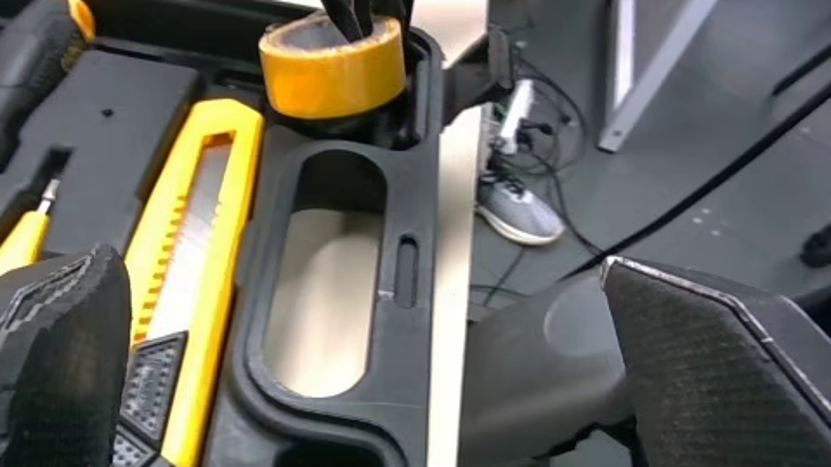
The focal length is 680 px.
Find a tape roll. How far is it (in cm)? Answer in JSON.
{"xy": [321, 73], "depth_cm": 19.9}
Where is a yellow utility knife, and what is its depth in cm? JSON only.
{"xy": [183, 250], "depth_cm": 18.9}
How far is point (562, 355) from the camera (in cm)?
39.9
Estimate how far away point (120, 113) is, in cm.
21.2
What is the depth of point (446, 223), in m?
0.234
